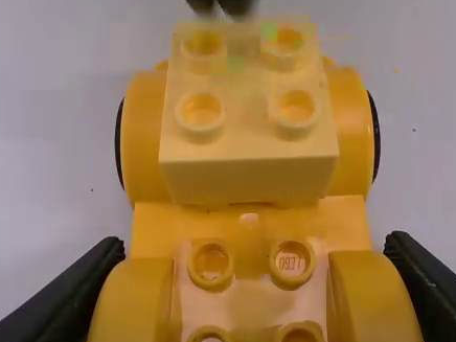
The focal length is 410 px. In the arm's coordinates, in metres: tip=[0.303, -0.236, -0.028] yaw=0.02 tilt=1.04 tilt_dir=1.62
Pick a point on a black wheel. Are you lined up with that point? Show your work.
Black wheel: at (377, 136)
Going straight down, the gripper lands at: (254, 258)
Gap right in the picture ≈ 0.030 m
Gap up in the picture ≈ 0.024 m
Picture right, in the arm's axes = (cos(yaw), sin(yaw)) = (cos(0.02), sin(0.02)) = (1.000, 0.020)
Picture up, in the arm's axes = (-sin(yaw), cos(yaw)) = (-0.020, 1.000)
Move = gap right × picture right + gap up × picture up = 0.030 × (1.000, 0.020) + 0.024 × (-0.020, 1.000) = (0.030, 0.025) m
Goal = tip + move = (0.303, -0.236) + (0.030, 0.025) = (0.333, -0.211) m
Length of the move = √(0.030² + 0.025²) = 0.039 m
Lined up (within 0.02 m)? 0.039 ≥ 0.02, so no
